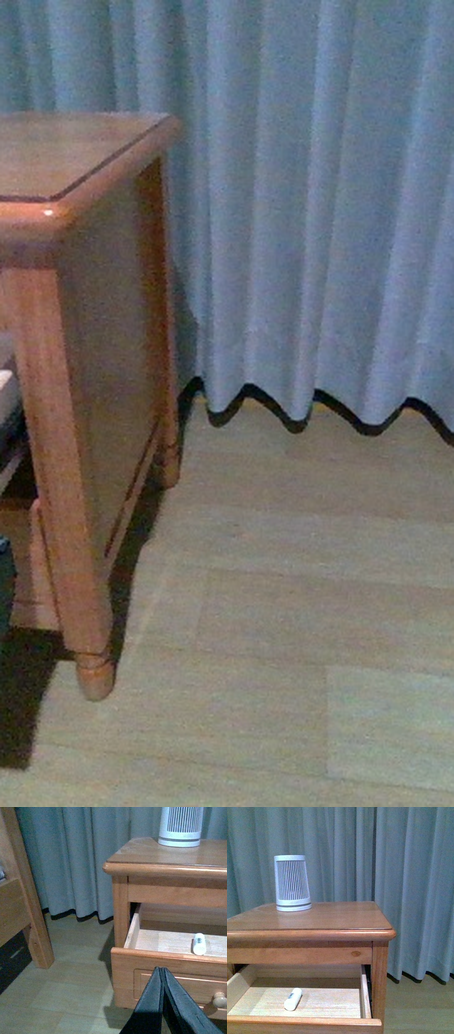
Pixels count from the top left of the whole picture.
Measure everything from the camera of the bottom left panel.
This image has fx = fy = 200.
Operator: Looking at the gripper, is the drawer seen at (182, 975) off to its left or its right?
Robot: right
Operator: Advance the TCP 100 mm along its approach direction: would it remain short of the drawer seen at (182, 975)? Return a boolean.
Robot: True
